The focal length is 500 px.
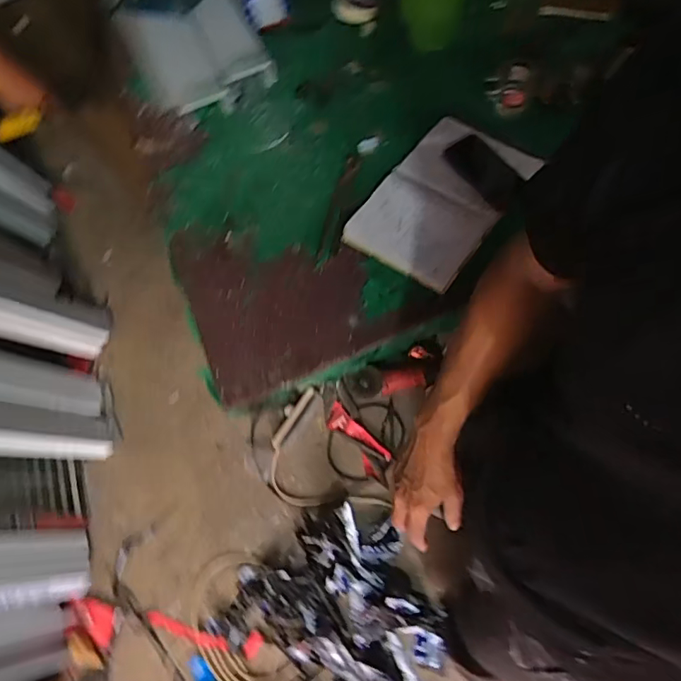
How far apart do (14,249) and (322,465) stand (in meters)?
1.308

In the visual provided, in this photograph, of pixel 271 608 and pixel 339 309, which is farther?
pixel 271 608

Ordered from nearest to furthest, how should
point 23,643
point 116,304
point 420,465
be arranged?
1. point 420,465
2. point 23,643
3. point 116,304

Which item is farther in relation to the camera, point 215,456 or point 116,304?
point 116,304

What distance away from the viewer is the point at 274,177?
100.7 cm

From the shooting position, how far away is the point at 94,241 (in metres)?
2.019

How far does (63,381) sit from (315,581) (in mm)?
901

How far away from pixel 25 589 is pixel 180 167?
39.61 inches

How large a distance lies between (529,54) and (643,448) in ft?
3.127

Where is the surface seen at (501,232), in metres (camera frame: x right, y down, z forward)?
(0.274, -0.184, 0.860)

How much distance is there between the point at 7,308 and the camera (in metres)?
1.347

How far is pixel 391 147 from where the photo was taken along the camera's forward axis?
3.294 ft

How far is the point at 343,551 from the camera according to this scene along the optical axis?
122.8 centimetres

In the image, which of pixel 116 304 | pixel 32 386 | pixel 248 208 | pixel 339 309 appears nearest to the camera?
pixel 339 309

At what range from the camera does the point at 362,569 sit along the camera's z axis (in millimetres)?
1243

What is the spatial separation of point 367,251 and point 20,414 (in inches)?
39.14

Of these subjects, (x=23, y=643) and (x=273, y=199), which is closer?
(x=273, y=199)

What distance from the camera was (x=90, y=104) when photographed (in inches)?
51.24

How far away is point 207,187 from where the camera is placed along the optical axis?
996 millimetres

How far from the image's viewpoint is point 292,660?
119.3 centimetres

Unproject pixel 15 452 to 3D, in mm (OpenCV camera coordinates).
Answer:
(-787, 271, 1220)

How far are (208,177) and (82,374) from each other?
0.866m

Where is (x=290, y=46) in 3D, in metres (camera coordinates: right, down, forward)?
(-0.116, -0.682, 1.170)
